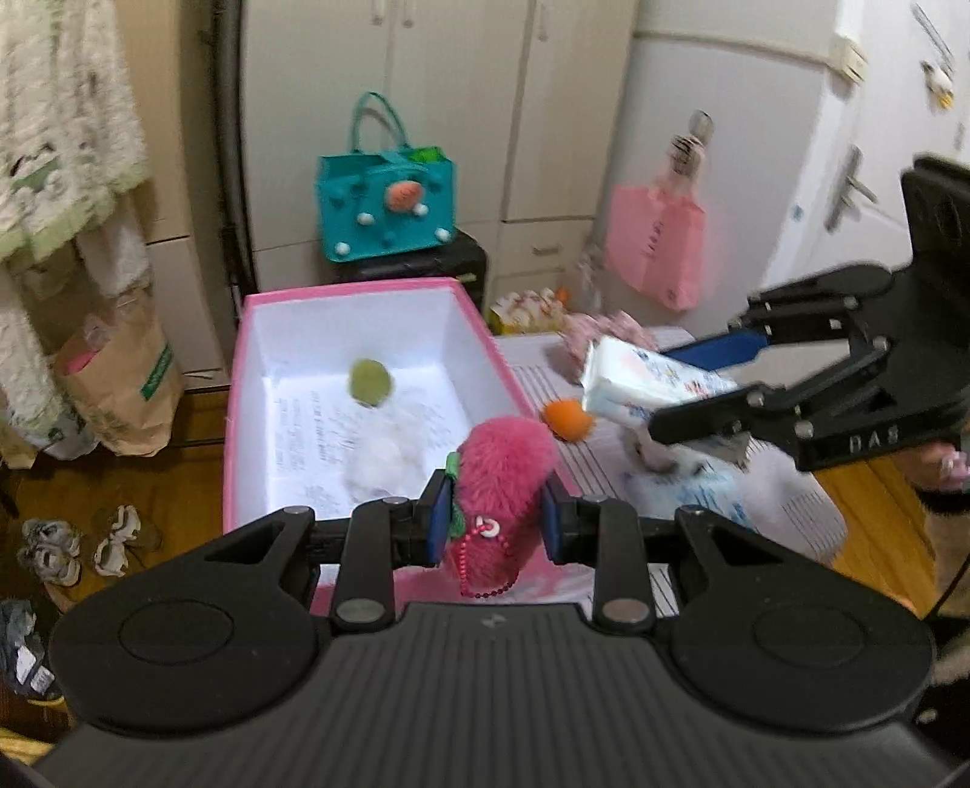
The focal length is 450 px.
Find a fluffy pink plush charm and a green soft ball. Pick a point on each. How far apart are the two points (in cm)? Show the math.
Fluffy pink plush charm: pixel (500, 469), depth ~ 13.9 cm
Green soft ball: pixel (371, 381), depth ~ 42.5 cm
Gap across the image ~ 11.8 cm
Depth gap = 42.5 - 13.9 = 28.6 cm
Total distance = sqrt(gap across the image**2 + depth gap**2) = sqrt(11.8**2 + 28.6**2) = 30.9 cm
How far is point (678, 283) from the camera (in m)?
1.024
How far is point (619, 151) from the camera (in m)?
1.236
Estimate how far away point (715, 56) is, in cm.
80.5
